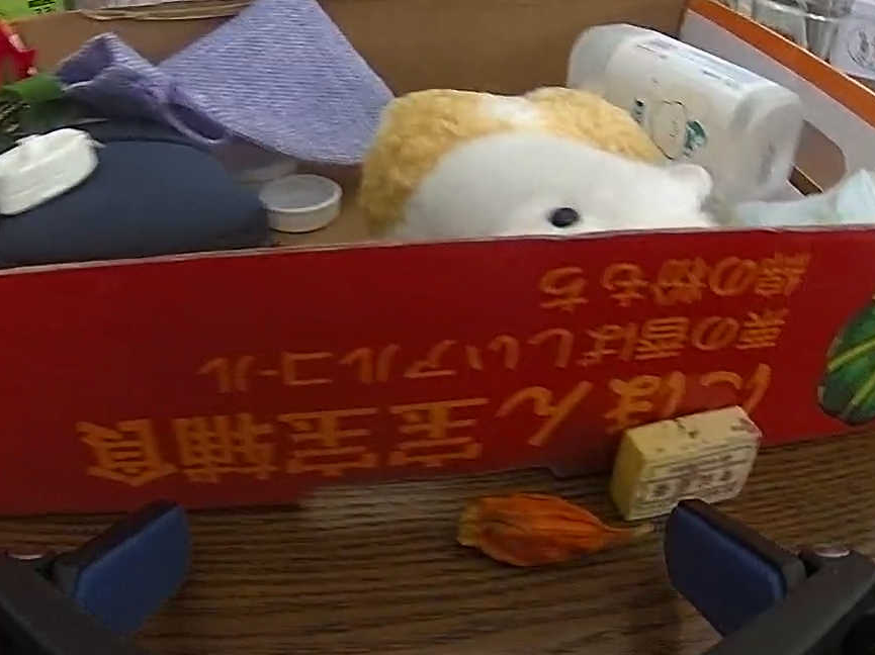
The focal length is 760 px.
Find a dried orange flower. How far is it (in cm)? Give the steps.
Pixel: (542, 530)
Opposite edges: (552, 565), (556, 496)
Size in the image = sqrt((556 - 552)**2 + (565 - 496)**2) = 69 px
Physical size ~ 1.5 cm
Depth = focal length * physical size / size in the image = 760 * 1.5 / 69 = 16.5 cm
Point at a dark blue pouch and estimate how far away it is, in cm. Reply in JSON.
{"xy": [133, 211], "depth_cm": 16.1}
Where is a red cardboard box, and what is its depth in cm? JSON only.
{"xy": [335, 373], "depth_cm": 14.2}
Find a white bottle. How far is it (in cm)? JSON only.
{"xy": [689, 100], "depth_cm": 23.9}
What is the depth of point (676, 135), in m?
0.248
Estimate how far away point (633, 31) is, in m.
0.268
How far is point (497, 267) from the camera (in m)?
0.132
